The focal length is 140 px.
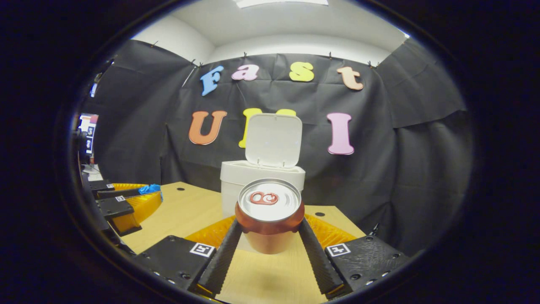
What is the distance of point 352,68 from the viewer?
2.330ft

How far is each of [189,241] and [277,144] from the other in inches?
16.46

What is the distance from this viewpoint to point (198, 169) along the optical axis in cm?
87.4

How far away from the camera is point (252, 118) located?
1.481ft

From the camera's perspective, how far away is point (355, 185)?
0.710 metres

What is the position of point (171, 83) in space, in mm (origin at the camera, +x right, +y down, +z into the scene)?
(-912, -753, 779)

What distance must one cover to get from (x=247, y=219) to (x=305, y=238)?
2.24 inches

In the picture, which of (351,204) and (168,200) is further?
(351,204)

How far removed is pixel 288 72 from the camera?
84.8cm

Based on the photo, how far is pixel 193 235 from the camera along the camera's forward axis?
0.080 metres

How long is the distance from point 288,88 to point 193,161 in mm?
907

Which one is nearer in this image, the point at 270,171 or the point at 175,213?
the point at 270,171

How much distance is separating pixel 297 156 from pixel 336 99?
25.08 inches

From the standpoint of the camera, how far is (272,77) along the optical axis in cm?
87.1

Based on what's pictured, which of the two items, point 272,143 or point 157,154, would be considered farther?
point 157,154

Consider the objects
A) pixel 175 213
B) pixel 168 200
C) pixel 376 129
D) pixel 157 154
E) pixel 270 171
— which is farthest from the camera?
pixel 157 154

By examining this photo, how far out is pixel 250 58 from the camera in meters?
0.923

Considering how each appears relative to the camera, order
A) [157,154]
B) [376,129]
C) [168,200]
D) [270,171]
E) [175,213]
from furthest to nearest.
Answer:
[157,154] → [376,129] → [168,200] → [175,213] → [270,171]

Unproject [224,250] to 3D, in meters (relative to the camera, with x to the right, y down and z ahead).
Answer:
(-0.034, 0.076, 0.070)

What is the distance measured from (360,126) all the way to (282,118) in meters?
0.588

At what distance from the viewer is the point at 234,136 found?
863mm

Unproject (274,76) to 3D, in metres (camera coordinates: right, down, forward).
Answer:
(0.020, -0.705, 0.869)

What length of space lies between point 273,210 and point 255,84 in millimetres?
1028
